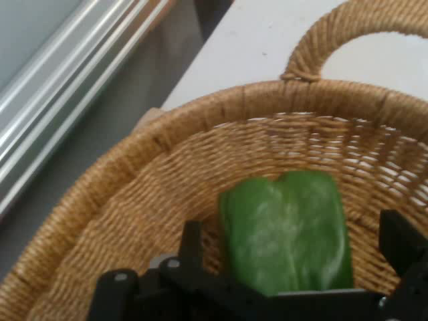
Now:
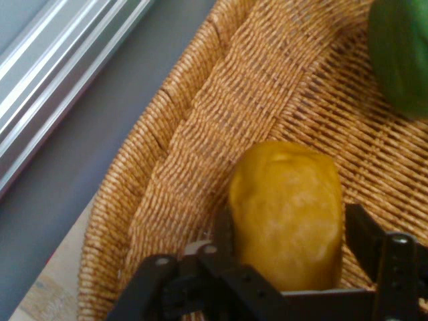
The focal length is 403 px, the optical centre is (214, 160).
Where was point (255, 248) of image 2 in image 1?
out of view
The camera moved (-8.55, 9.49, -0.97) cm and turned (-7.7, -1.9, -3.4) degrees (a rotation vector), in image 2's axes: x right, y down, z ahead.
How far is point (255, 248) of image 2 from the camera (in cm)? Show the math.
Same point in image 1: out of view, so can't triangulate
Depth ≈ 15.9 cm
